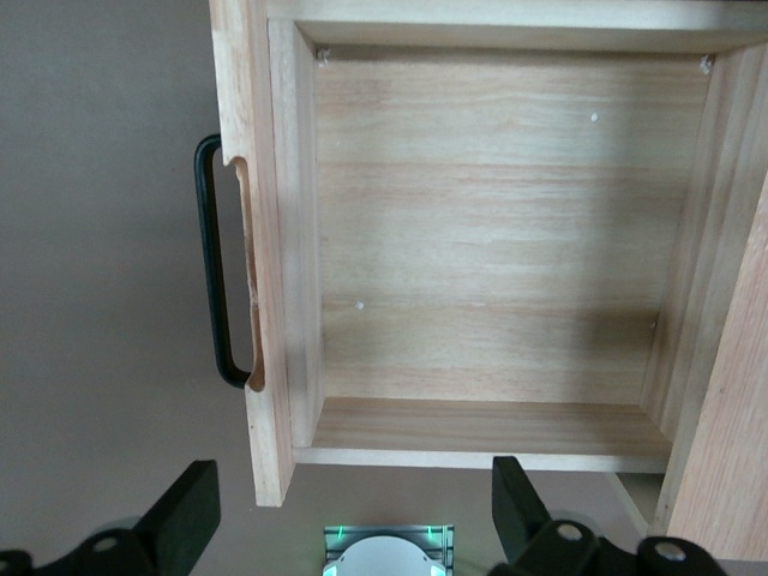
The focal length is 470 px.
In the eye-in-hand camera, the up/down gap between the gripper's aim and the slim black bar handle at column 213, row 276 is 1.6 inches up.
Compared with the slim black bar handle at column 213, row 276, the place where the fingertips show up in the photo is lower.
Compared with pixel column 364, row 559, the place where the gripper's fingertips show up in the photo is higher.
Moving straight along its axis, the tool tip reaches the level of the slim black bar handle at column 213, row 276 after 5.6 inches.
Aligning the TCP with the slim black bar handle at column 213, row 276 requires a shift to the left.
